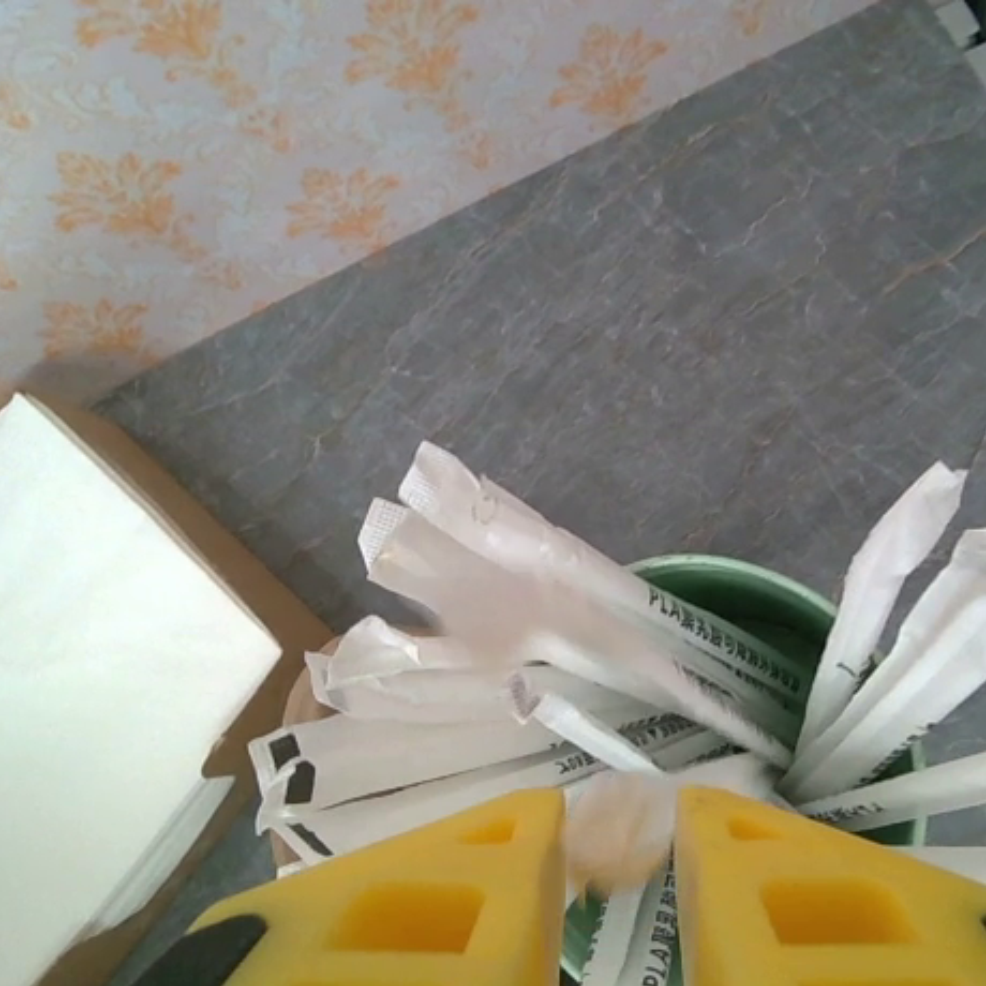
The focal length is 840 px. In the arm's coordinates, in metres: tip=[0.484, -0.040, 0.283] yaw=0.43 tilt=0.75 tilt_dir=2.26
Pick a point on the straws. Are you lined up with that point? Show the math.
Straws: at (566, 622)
Where the gripper would land if lowered vertically: (771, 758)
Gap right in the picture ≈ -0.026 m
Gap up in the picture ≈ 0.030 m
Picture right, in the arm's axes = (cos(yaw), sin(yaw)) = (cos(0.43), sin(0.43)) = (0.909, 0.417)
Picture up, in the arm's axes = (-sin(yaw), cos(yaw)) = (-0.417, 0.909)
Move = gap right * picture right + gap up * picture up = -0.026 * (0.909, 0.417) + 0.030 * (-0.417, 0.909) = (-0.036, 0.016) m
Target = tip + move = (0.484, -0.040) + (-0.036, 0.016) = (0.448, -0.024) m
Length of the move = sqrt((-0.036)^2 + 0.016^2) = 0.039 m
Lined up (within 0.02 m)? 0.039 >= 0.02, so no
